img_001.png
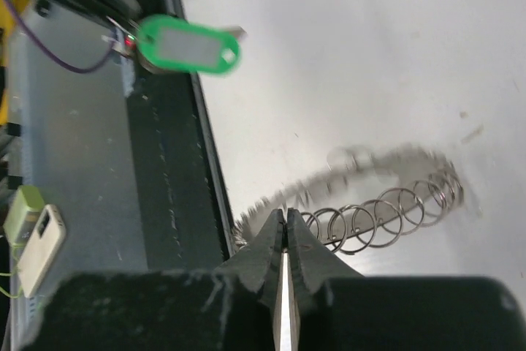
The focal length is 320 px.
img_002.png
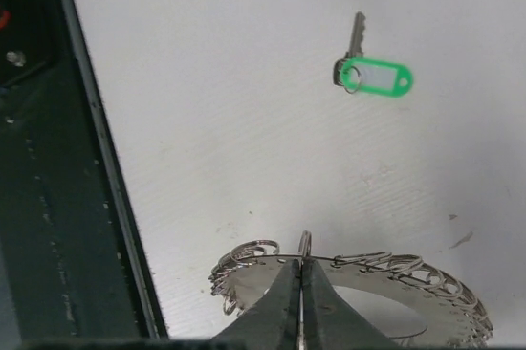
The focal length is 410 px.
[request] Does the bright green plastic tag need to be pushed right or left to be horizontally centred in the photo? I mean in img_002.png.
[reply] left
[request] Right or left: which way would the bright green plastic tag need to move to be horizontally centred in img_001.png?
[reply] right
